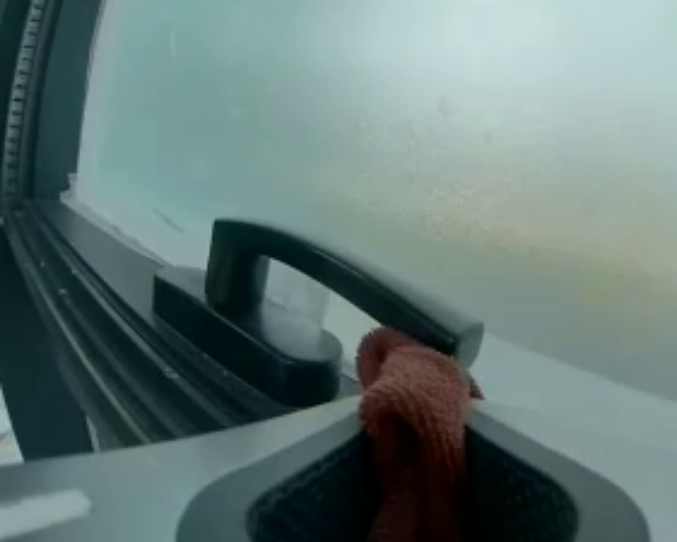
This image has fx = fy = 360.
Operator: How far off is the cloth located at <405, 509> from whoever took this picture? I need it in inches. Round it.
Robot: 3 inches
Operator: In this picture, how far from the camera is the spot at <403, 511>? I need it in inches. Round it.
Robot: 3 inches
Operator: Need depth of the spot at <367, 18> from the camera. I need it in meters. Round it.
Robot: 0.14 meters
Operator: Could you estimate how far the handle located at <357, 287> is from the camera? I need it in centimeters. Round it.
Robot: 10 centimeters
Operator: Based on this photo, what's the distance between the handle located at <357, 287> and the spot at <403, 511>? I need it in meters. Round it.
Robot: 0.06 meters
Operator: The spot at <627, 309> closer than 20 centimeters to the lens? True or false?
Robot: true
